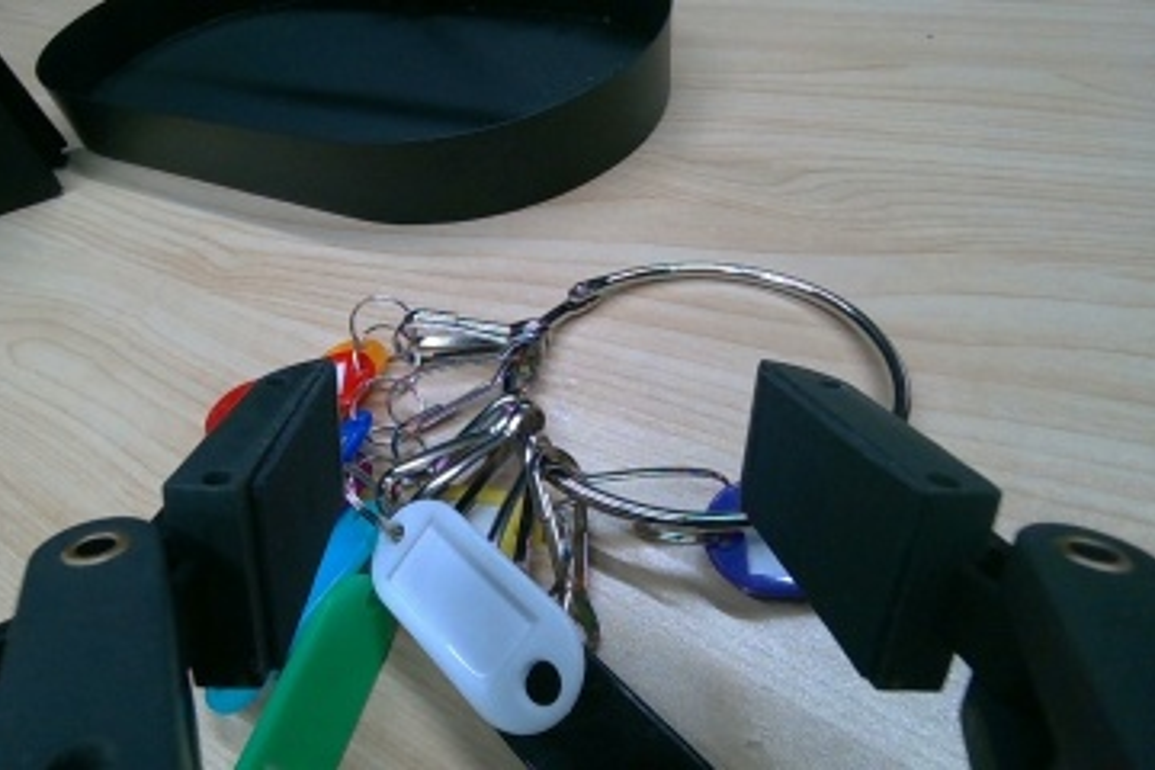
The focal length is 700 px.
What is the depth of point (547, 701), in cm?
11.0
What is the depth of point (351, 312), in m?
0.205
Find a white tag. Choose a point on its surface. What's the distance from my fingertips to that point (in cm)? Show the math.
Where the fingertips would meet: pixel (541, 425), depth ≈ 11.2 cm
White tag: pixel (489, 627), depth ≈ 11.5 cm
Ahead = object depth − fingertip depth = 11.5 − 11.2 = 0.3 cm
Right of the fingertips ≈ -0.8 cm
Down from the fingertips ≈ 3.4 cm
Total distance = √(ahead² + right² + down²) = √(0.3² + (-0.8)² + 3.4²) = 3.5 cm
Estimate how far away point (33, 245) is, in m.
0.265
